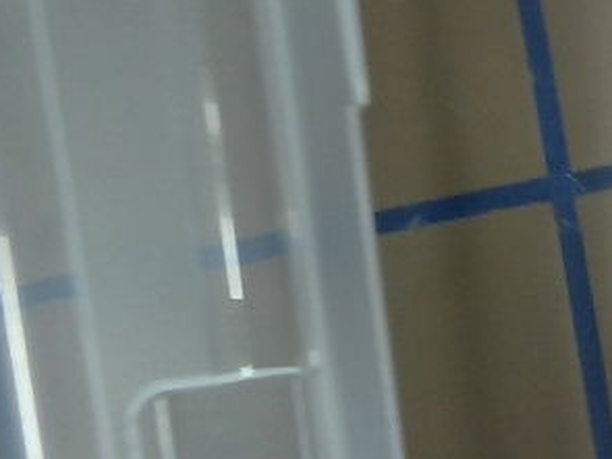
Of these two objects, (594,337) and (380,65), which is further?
(594,337)

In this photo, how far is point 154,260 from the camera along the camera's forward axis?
1.248 feet

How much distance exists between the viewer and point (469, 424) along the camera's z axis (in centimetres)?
40.2

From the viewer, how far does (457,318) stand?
395 millimetres

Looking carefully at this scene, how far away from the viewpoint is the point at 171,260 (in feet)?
1.250

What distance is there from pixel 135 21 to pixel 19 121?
5.8 centimetres

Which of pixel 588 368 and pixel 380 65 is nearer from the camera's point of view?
pixel 380 65

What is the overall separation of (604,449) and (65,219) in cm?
24.0

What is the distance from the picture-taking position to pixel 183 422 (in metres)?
0.392

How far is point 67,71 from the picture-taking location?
1.200 ft

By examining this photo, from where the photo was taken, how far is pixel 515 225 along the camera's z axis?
390mm

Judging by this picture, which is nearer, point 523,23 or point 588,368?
point 523,23

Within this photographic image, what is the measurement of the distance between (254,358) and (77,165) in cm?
10.3

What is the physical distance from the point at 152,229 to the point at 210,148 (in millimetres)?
39

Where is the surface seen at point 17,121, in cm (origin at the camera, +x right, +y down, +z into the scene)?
(-11.0, -4.1, 36.7)

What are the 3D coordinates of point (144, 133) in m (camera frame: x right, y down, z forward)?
(-0.062, -0.037, 0.372)

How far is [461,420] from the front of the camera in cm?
40.2

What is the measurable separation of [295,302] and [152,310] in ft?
0.185

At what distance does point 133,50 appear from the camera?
367 millimetres

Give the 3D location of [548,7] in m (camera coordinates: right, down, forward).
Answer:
(0.097, -0.088, 0.377)

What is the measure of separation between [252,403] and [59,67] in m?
0.152
